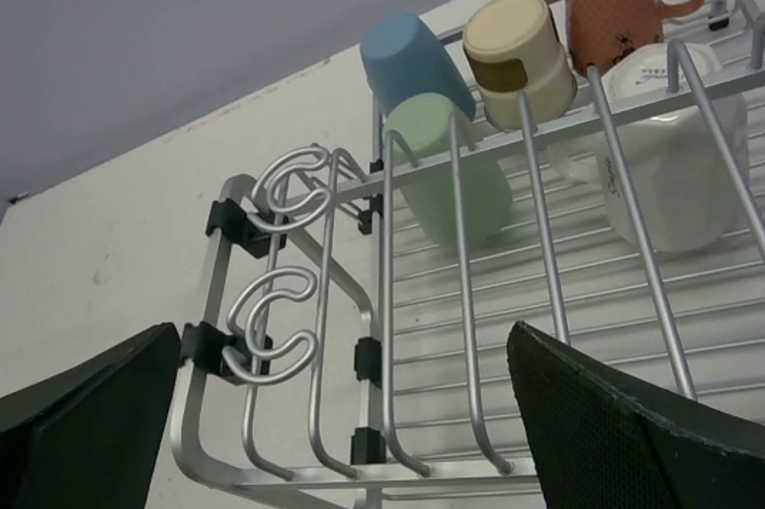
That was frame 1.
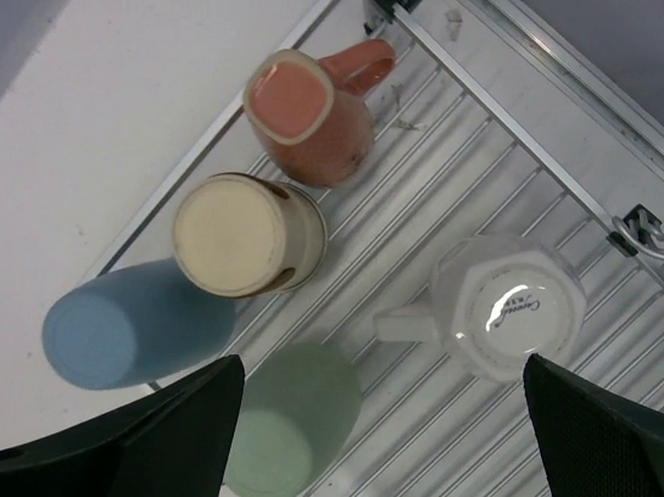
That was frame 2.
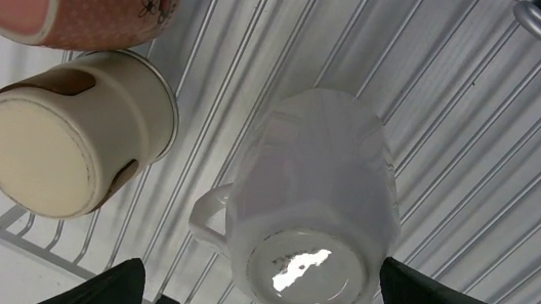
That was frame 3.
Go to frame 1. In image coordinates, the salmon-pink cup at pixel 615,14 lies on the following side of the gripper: right.
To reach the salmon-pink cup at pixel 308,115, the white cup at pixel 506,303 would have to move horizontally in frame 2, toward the left.
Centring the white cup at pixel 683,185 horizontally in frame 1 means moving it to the left.
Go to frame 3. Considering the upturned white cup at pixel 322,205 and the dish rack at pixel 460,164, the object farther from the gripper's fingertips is the dish rack.
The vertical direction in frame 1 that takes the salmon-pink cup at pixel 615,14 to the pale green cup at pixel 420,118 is down.
